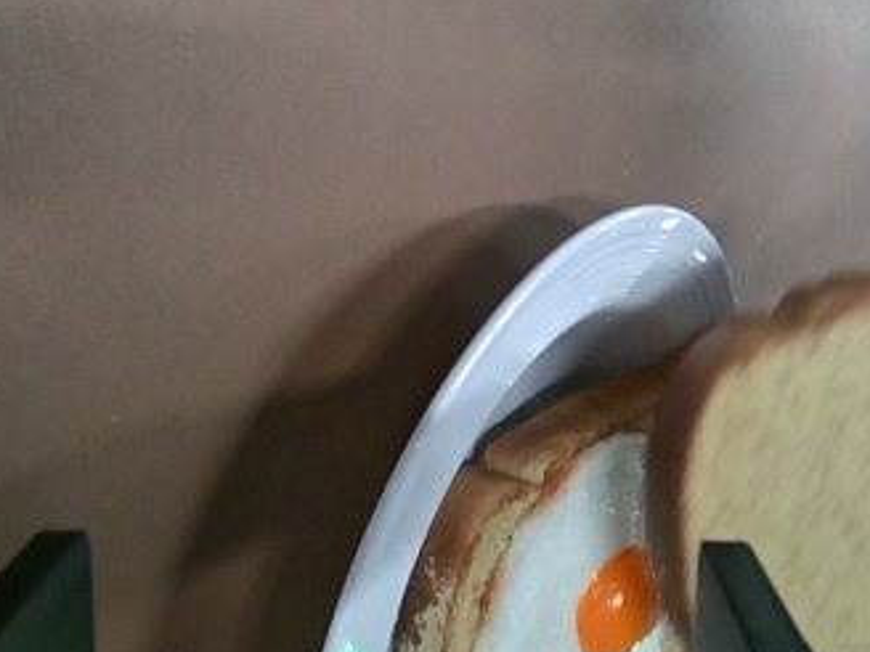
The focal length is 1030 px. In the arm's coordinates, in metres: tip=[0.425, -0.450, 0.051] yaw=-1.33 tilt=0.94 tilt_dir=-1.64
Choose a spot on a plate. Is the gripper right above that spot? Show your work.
Plate: at (637, 282)
Spot straight below the gripper: (155, 468)
Gap right in the picture ≈ 0.137 m
Gap up in the picture ≈ -0.003 m
Picture right, in the arm's axes = (cos(yaw), sin(yaw)) = (cos(-1.33), sin(-1.33)) = (0.238, -0.971)
Picture up, in the arm's axes = (-sin(yaw), cos(yaw)) = (0.971, 0.238)
Move = gap right × picture right + gap up × picture up = 0.137 × (0.238, -0.971) + (-0.003) × (0.971, 0.238) = (0.030, -0.134) m
New position = tip + move = (0.425, -0.450) + (0.030, -0.134) = (0.455, -0.584) m
Length of the move = √(0.030² + (-0.134)²) = 0.137 m
Lined up (within 0.02 m)? 0.137 ≥ 0.02, so no
